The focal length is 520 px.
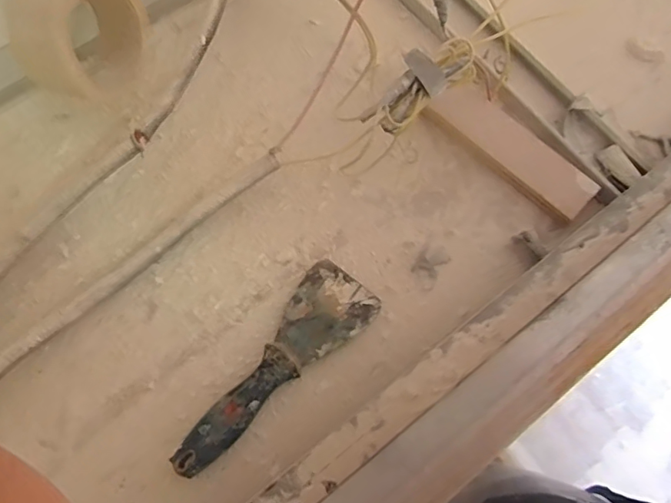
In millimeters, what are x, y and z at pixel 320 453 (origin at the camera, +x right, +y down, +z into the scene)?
(-11, 148, 379)

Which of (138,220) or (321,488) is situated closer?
(321,488)

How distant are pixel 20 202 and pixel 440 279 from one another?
395mm

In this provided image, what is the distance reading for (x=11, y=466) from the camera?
17.1cm

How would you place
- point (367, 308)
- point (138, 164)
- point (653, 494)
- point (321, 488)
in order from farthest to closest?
point (653, 494) → point (138, 164) → point (367, 308) → point (321, 488)

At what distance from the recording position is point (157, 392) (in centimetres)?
43.0

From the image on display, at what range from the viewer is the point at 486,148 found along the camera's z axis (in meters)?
0.492

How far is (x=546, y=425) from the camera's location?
2.432 metres

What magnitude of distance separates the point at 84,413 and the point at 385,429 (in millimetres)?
244

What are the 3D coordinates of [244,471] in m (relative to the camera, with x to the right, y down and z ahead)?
(-0.073, 0.176, 0.411)

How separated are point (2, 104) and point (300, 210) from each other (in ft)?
1.006

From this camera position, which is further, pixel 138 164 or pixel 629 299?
pixel 138 164

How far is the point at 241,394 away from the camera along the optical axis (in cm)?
40.5

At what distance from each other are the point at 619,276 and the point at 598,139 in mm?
177

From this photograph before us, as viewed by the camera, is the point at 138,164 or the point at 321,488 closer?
the point at 321,488

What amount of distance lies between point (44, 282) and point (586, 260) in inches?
18.38

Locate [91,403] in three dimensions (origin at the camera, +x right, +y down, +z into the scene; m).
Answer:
(-0.200, 0.125, 0.423)

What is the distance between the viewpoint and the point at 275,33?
556 millimetres

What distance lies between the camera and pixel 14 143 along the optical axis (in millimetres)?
498

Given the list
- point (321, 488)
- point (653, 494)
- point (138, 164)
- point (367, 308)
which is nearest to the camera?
point (321, 488)

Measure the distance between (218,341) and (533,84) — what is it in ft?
1.323

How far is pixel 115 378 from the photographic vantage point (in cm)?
43.2

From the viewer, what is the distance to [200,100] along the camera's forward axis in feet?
1.697
